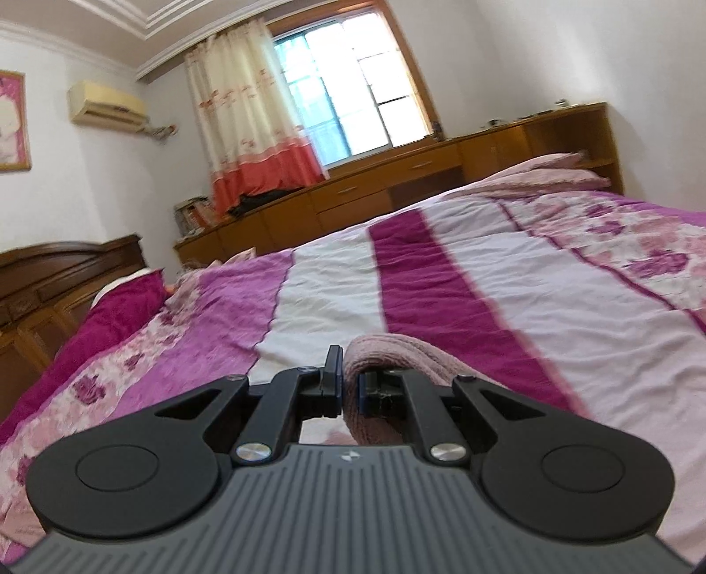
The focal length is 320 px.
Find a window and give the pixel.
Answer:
[353, 88]

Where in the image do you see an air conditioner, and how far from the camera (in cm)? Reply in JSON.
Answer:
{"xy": [106, 108], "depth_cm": 156.8}

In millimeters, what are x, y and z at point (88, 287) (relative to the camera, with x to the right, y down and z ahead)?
(-1359, 61, 1292)

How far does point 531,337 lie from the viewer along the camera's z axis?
1.279 ft

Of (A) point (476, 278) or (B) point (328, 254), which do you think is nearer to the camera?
(A) point (476, 278)

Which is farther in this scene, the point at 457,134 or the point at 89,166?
the point at 457,134

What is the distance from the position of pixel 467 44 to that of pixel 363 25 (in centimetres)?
97.4

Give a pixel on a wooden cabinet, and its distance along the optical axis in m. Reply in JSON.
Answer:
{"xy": [397, 186], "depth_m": 2.312}

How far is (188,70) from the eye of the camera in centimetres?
228.2

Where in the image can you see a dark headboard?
[66, 274]

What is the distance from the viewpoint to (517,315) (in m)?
0.455

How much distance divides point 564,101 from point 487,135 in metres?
0.687

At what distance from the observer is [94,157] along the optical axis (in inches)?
62.53

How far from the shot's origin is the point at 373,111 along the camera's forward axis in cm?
266.1

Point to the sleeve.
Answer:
(388,358)

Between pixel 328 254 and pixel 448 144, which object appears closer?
pixel 328 254

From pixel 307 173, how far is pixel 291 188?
179mm

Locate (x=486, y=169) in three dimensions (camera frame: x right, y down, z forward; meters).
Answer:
(0.986, -0.781, 2.206)

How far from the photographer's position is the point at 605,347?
297 mm

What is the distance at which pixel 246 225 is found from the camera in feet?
7.746

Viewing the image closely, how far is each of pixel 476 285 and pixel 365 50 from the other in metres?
2.802

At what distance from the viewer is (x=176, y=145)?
255.3 cm
